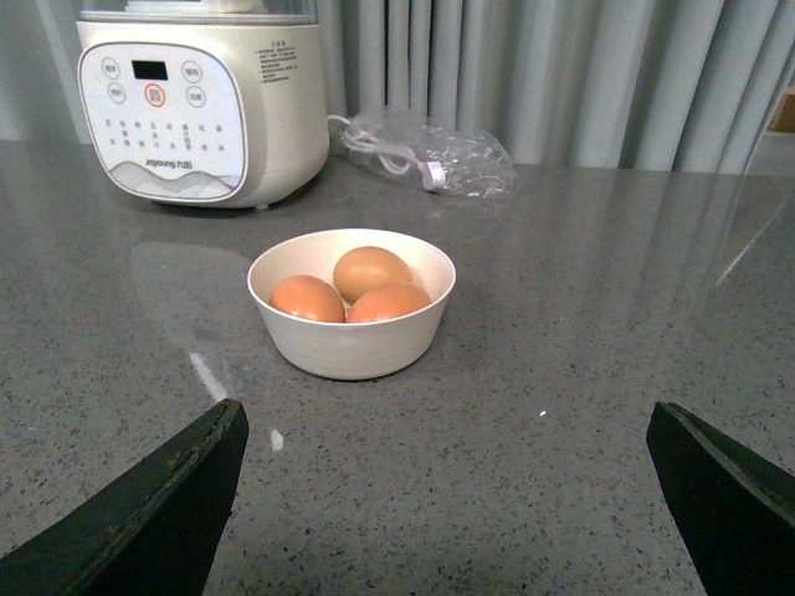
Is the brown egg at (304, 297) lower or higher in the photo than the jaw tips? In the photo, the brown egg at (304, 297) appears higher than the jaw tips.
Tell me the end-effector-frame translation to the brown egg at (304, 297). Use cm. The TCP reaches the brown egg at (304, 297) after a tool-frame translation of 5.9cm left, 6.2cm down and 16.0cm forward.
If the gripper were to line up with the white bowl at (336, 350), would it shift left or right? I'm going with left.
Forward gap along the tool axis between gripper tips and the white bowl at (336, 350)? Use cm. 12.9cm.
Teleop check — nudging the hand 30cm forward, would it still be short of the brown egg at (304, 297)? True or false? false
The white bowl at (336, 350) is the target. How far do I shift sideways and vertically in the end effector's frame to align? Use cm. It's 4.0cm left and 7.6cm down in the gripper's frame.
